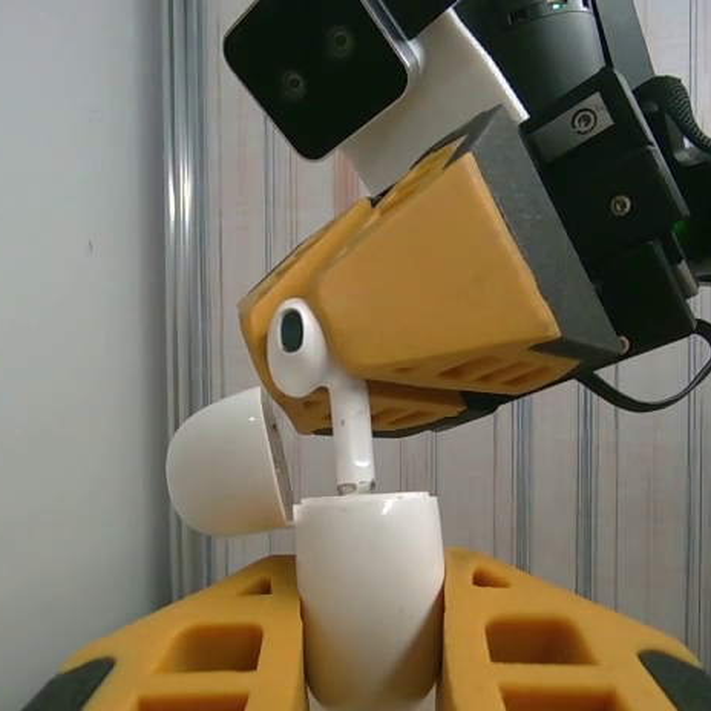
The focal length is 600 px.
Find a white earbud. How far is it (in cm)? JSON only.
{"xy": [301, 363], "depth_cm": 9.3}
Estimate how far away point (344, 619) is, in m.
0.075
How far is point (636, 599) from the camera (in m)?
0.672
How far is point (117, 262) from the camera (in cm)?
82.9
